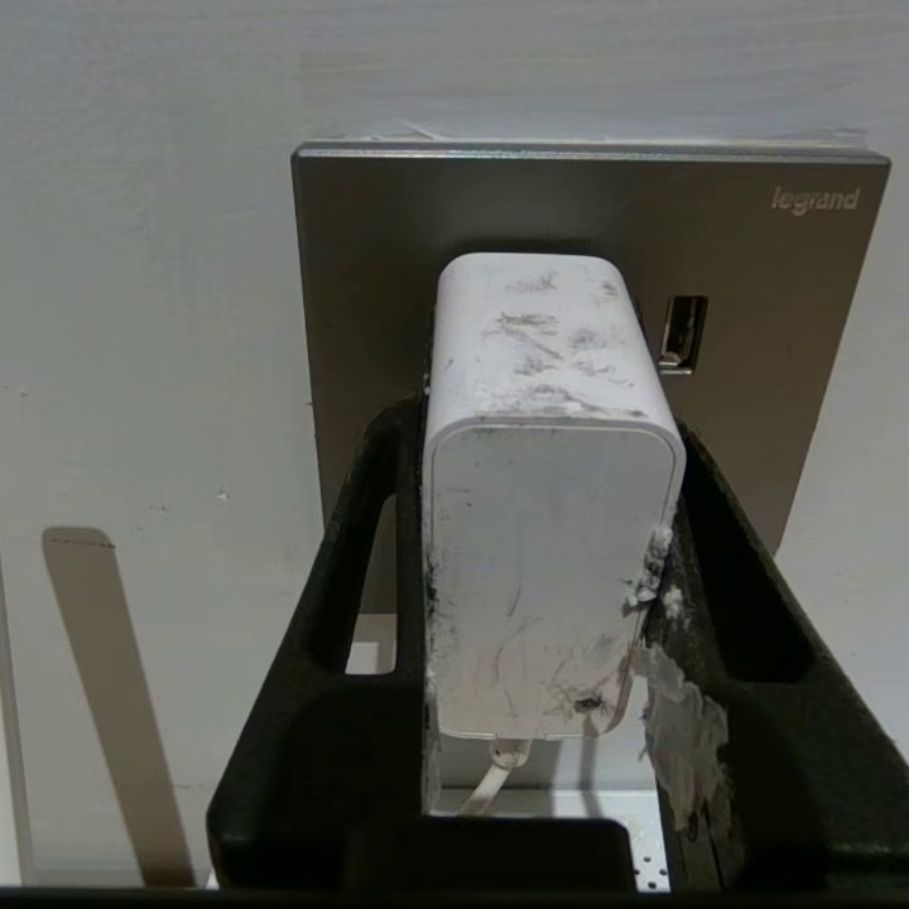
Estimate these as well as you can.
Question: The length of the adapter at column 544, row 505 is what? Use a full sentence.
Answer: End to end, the adapter at column 544, row 505 spans about 72 millimeters.

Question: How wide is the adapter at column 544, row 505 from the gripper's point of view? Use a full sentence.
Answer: The estimated width of the adapter at column 544, row 505 is 30 millimeters.

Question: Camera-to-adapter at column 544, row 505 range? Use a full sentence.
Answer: From the viewpoint of this photo, the adapter at column 544, row 505 is 98 millimeters away.

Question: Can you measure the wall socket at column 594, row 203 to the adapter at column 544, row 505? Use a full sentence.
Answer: As the crow flies, the wall socket at column 594, row 203 to the adapter at column 544, row 505 is 53 millimeters.

